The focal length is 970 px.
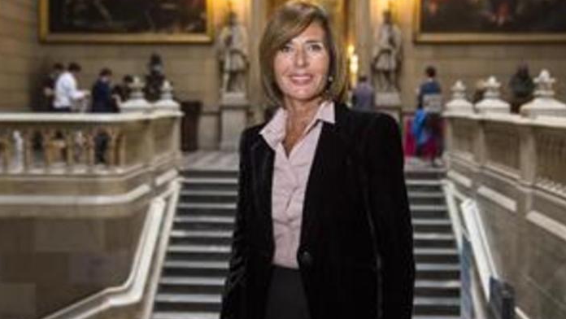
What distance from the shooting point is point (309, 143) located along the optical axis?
2.70m

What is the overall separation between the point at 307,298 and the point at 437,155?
1485cm

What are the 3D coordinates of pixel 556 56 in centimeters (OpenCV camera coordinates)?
(535, -201, 1908)

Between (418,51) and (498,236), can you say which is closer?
(498,236)

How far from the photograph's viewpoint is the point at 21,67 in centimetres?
1846

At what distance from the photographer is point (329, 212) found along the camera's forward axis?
2.60 metres

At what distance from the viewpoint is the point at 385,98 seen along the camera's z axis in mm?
18628

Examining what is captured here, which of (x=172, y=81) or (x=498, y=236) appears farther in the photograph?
(x=172, y=81)

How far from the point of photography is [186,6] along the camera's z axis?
754 inches

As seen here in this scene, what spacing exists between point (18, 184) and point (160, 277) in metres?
1.95

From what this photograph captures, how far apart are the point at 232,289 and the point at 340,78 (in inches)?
26.6

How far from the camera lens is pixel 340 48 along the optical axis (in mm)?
2763

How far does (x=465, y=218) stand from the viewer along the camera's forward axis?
11368 millimetres

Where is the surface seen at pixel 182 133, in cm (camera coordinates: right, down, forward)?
(-196, -50, 1893)

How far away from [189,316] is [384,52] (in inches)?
372

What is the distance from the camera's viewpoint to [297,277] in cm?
264

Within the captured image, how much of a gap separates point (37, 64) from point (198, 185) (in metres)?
7.44

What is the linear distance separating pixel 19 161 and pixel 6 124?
414 millimetres

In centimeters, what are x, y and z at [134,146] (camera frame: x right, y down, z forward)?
(-168, -14, 1097)

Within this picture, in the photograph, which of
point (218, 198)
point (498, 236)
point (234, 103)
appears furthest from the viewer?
point (234, 103)

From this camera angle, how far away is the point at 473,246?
409 inches

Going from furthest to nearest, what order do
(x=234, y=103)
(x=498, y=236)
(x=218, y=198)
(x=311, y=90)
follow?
(x=234, y=103), (x=218, y=198), (x=498, y=236), (x=311, y=90)

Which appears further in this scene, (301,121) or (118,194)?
(118,194)
